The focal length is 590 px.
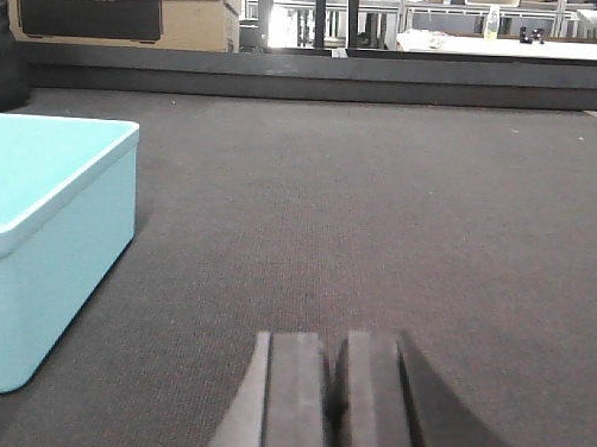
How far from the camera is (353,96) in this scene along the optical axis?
1.109m

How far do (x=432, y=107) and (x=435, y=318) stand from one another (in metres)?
0.718

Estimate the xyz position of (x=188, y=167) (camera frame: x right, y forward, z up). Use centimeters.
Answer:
(-13.5, 73.4, 7.0)

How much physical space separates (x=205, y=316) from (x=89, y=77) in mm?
833

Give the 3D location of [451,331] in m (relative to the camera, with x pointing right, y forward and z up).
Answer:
(0.108, 0.416, -0.076)

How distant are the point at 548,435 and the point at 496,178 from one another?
452 mm

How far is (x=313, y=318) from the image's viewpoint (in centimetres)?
42.8

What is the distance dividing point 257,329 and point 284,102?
73.2cm

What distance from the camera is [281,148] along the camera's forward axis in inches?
32.25

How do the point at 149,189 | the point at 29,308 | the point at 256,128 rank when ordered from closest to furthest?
the point at 29,308 → the point at 149,189 → the point at 256,128

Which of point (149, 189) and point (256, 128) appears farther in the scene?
point (256, 128)

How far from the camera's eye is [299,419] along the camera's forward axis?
0.294ft

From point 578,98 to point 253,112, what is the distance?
0.614m

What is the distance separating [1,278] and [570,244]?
0.475 metres

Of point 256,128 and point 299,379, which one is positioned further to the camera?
point 256,128

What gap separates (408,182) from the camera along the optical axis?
705mm

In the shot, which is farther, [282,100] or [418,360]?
[282,100]

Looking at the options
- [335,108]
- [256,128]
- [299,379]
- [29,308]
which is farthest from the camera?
[335,108]

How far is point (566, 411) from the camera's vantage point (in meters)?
0.343

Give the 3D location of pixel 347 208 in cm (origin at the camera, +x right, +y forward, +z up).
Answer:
(5.2, 62.7, 1.6)

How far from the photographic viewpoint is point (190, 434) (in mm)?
320

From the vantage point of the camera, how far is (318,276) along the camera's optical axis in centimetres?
48.5

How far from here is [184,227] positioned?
570 millimetres
